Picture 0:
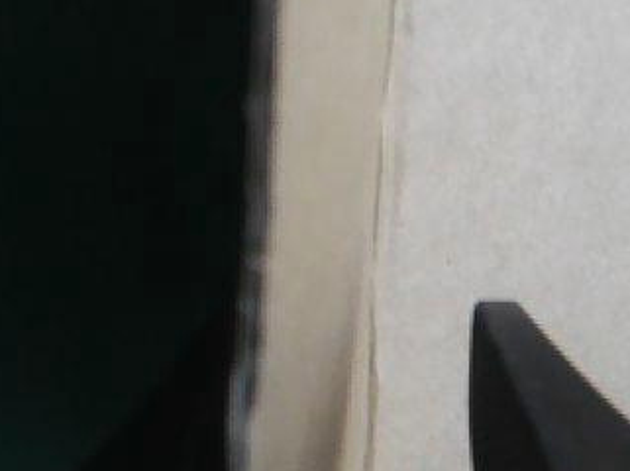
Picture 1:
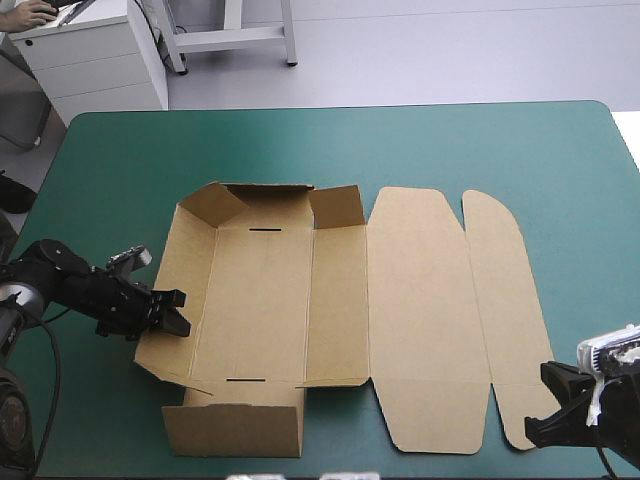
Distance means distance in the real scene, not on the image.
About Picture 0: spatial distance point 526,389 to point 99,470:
4 cm.
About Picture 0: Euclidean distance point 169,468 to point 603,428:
4 cm.
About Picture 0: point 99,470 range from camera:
9 cm.
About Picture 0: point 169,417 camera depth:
9 cm.
